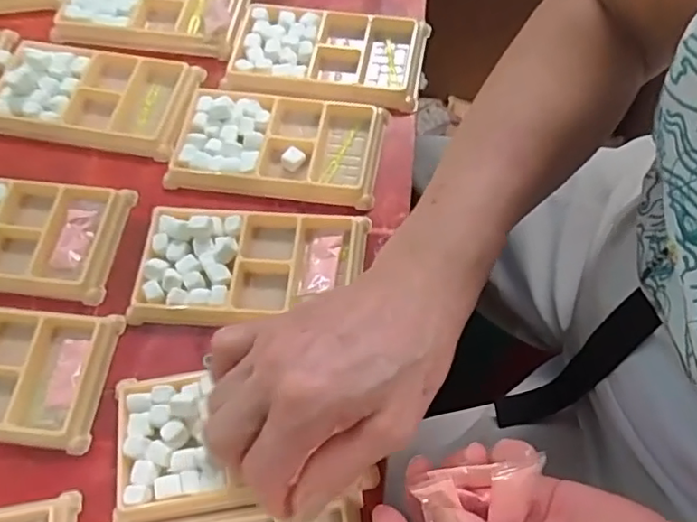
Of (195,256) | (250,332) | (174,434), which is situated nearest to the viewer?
(250,332)

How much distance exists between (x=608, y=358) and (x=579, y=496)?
126 mm

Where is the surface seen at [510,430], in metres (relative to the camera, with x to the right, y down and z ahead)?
(0.129, 0.135, 0.457)

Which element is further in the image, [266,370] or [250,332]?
[250,332]

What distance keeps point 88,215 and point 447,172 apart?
0.239 meters

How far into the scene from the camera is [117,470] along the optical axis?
0.319m

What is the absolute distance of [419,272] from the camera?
262 millimetres

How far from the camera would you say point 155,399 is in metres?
0.334

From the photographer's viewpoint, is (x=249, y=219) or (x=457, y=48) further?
(x=457, y=48)

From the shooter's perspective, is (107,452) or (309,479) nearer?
(309,479)

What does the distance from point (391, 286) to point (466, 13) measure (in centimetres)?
73.4

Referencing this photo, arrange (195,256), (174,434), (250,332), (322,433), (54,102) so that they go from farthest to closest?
(54,102) > (195,256) > (174,434) > (250,332) > (322,433)

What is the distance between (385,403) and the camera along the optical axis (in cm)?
23.4

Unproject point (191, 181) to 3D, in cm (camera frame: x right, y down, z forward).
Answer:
(-10.1, -5.0, 40.9)

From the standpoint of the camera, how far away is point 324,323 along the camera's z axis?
25.7 centimetres

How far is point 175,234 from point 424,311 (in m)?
0.192

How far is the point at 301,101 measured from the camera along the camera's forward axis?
16.75 inches

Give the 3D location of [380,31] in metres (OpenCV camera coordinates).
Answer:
(0.025, -0.168, 0.460)

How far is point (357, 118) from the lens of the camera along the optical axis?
42.3cm

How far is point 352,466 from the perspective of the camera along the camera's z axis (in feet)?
0.798

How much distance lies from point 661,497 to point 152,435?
306 millimetres

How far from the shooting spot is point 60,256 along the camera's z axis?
393mm

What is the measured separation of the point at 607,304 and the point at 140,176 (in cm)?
31.5
